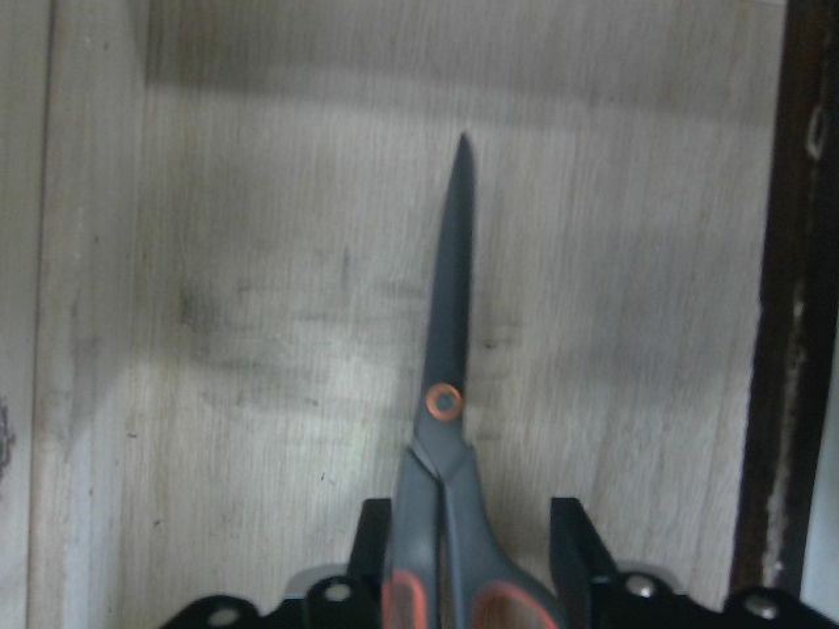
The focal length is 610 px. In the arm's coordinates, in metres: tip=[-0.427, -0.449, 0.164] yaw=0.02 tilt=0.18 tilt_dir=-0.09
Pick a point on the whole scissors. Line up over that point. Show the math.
Whole scissors: at (438, 472)
Going straight down, the gripper lands at: (461, 518)
Offset right in the picture ≈ -0.005 m
Offset up in the picture ≈ 0.011 m
Picture right, in the arm's axes = (cos(yaw), sin(yaw)) = (cos(0.02), sin(0.02)) = (1.000, 0.020)
Picture up, in the arm's axes = (-sin(yaw), cos(yaw)) = (-0.020, 1.000)
Move = offset right · picture right + offset up · picture up = -0.005 · (1.000, 0.020) + 0.011 · (-0.020, 1.000) = (-0.005, 0.011) m
Goal = tip + move = (-0.427, -0.449) + (-0.005, 0.011) = (-0.432, -0.438) m
Length of the move = √((-0.005)² + 0.011²) = 0.012 m
Lined up to begin with (within 0.02 m)? 0.012 < 0.02, so yes
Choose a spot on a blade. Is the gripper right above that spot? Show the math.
Blade: at (447, 341)
Going straight down, the gripper lands at: (461, 518)
Offset right in the picture ≈ 0.003 m
Offset up in the picture ≈ 0.045 m
Picture right, in the arm's axes = (cos(yaw), sin(yaw)) = (cos(0.02), sin(0.02)) = (1.000, 0.020)
Picture up, in the arm's axes = (-sin(yaw), cos(yaw)) = (-0.020, 1.000)
Move = offset right · picture right + offset up · picture up = 0.003 · (1.000, 0.020) + 0.045 · (-0.020, 1.000) = (0.002, 0.045) m
Goal = tip + move = (-0.427, -0.449) + (0.002, 0.045) = (-0.425, -0.404) m
Length of the move = √(0.002² + 0.045²) = 0.045 m
Lined up (within 0.02 m)? 0.045 ≥ 0.02, so no
